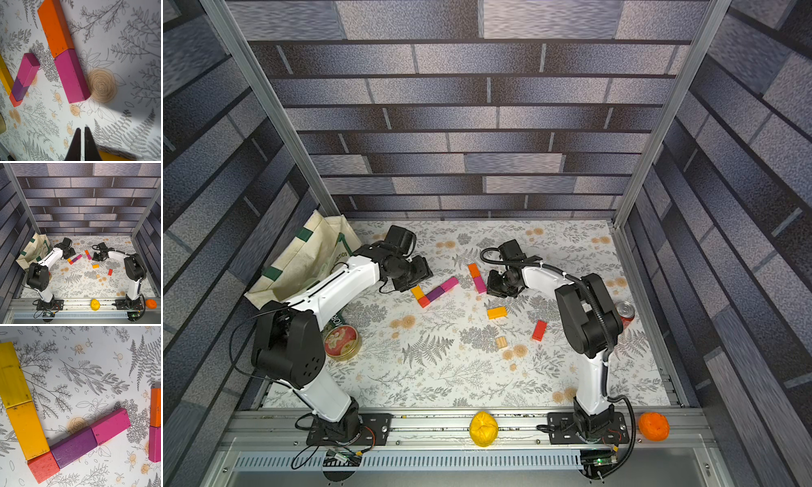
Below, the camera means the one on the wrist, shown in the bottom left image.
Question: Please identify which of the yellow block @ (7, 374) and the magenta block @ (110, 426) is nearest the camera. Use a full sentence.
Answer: Of the yellow block @ (7, 374) and the magenta block @ (110, 426), the shallower in depth is the yellow block.

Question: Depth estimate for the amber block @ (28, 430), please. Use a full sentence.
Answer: The amber block @ (28, 430) sits 163 mm from the camera.

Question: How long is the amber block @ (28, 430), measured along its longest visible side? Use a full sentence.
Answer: Along its longest axis, the amber block @ (28, 430) measures 60 mm.

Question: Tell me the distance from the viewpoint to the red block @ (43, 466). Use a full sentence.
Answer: The picture puts the red block @ (43, 466) at a depth of 177 mm.

